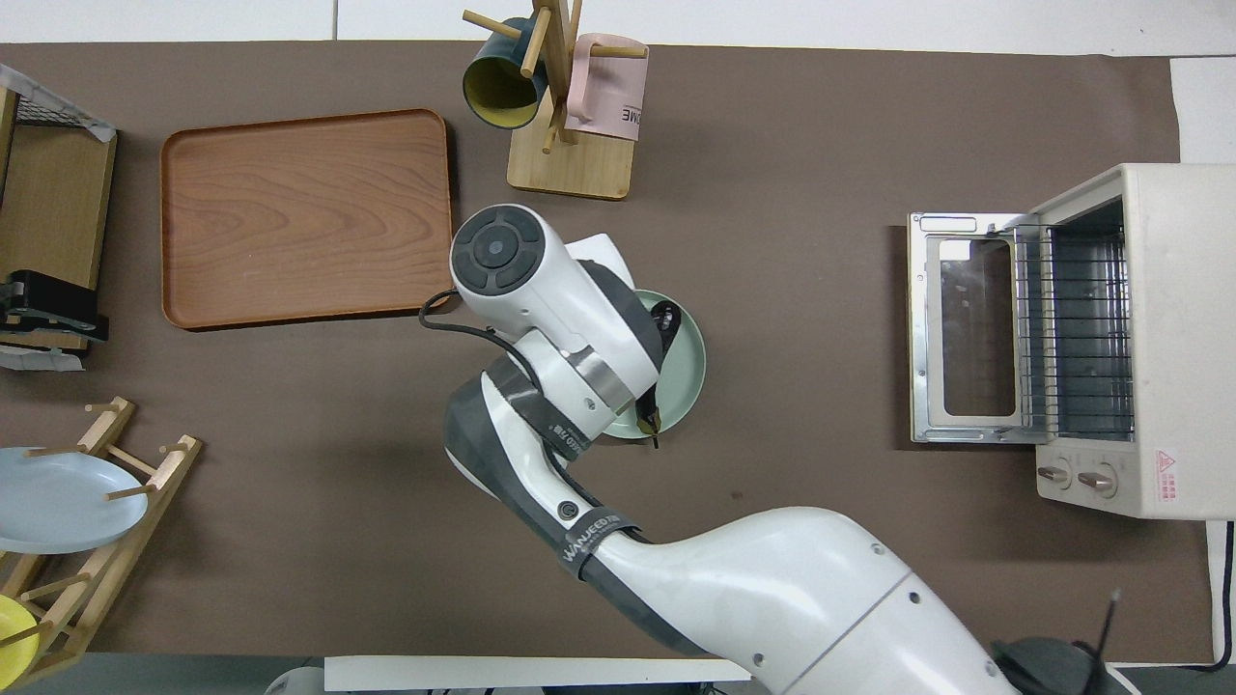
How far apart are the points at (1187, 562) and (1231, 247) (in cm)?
42.4
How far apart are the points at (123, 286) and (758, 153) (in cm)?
84.9
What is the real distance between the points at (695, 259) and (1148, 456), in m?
0.52
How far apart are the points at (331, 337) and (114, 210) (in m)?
0.34
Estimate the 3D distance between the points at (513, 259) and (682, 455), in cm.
46.0
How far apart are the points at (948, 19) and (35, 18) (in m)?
1.24
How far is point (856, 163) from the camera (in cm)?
87.7
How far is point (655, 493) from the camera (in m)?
0.84
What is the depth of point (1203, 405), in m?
0.65
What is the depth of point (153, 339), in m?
0.85
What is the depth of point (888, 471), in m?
0.84
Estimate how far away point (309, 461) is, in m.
0.84
